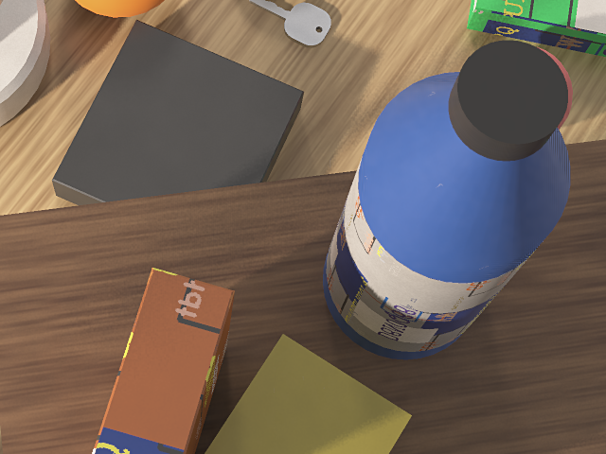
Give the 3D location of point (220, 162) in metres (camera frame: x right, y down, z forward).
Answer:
(-0.045, -0.035, 0.738)

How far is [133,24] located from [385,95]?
0.15m

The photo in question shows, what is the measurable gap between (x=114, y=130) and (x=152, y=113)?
0.075ft

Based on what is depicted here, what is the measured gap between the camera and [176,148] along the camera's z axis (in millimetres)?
738

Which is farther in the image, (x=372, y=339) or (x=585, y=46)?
(x=585, y=46)

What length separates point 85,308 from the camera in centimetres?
53.0

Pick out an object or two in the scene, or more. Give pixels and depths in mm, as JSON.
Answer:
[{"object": "box", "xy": [175, 124], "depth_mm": 743}]

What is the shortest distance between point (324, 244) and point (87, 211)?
95mm

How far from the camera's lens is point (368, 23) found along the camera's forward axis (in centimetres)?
80.1

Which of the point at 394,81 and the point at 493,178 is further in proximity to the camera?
the point at 394,81

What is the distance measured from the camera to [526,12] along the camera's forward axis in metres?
0.78

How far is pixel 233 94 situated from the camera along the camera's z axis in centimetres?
75.1

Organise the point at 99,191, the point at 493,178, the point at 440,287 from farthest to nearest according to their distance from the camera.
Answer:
1. the point at 99,191
2. the point at 440,287
3. the point at 493,178

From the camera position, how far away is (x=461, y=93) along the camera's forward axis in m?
0.36

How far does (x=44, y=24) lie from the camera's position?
2.460 feet

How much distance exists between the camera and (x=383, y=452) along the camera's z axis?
469 mm

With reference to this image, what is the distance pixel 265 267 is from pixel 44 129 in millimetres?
268

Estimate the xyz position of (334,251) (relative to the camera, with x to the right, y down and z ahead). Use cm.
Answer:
(1.2, 0.9, 49.8)
